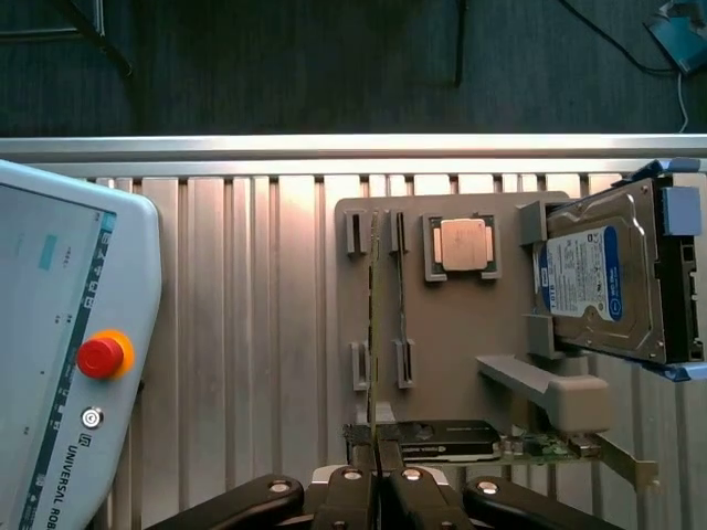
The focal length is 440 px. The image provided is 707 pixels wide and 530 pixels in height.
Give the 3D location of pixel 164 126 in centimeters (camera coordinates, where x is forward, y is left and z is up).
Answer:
(121.6, 53.0, 40.5)

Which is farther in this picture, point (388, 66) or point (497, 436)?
point (388, 66)

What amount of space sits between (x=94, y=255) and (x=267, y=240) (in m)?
0.136

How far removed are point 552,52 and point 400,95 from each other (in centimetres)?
48.9

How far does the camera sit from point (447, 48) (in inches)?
50.25

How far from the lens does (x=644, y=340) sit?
24.1 centimetres

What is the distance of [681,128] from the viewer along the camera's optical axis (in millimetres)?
1304

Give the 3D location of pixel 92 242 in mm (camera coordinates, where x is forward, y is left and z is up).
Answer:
(337, 204, 22)

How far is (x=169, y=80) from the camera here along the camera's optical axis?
1.228m

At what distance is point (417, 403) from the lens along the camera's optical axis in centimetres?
36.6

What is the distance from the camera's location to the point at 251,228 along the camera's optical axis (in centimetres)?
38.2

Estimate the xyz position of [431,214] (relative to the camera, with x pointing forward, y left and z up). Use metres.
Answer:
(0.365, -0.066, 0.046)

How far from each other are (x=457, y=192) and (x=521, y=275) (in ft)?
0.302

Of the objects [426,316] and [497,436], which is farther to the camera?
[426,316]

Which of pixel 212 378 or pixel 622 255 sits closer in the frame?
pixel 622 255

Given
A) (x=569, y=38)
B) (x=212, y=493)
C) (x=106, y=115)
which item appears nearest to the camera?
(x=212, y=493)

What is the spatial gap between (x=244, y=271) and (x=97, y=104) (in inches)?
45.00

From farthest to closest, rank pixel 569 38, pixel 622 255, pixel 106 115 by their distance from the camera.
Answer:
1. pixel 569 38
2. pixel 106 115
3. pixel 622 255

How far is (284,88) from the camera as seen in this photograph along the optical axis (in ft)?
4.073

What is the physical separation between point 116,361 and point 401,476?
287 millimetres

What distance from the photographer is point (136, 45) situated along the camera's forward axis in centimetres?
123.2

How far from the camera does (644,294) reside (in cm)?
23.9

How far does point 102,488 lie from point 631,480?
36.9 centimetres
